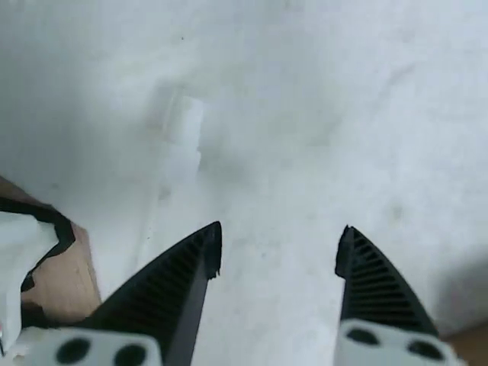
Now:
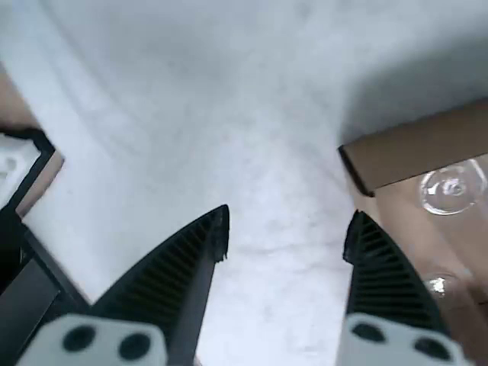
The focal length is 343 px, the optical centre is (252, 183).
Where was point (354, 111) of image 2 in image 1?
[451, 273]
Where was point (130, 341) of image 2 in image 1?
on the gripper
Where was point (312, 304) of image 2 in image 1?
out of view
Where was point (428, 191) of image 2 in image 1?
out of view
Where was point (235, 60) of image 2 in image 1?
[333, 218]
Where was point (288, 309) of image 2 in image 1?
out of view
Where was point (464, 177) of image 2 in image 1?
out of view
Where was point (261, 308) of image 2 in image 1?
out of view
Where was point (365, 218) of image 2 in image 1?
on the gripper
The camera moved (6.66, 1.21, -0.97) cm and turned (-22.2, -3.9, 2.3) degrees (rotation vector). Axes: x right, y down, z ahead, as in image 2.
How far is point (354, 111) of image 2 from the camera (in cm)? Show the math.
Same point in image 1: (451, 273)
Lens distortion: small
With the camera's turn undone = (451, 273) rotated by (22.2, 3.9, -2.3) degrees = (480, 130)
Parallax in x = 480 - 354 = 126 px
Pixels from centre = 480 - 252 = 228 px
Depth = (focal length × move right - pixels from centre × move ahead) / parallax = (343 × 6.66 - 228 × (-0.97)) / 126 = (2284.38 - (-221.16)) / 126 = 2505.54 / 126 = 19.9 cm
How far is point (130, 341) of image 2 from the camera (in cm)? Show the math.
Same point in image 1: it moves with the camera, so can't triangulate
Estimated depth ≈ 7.5 cm
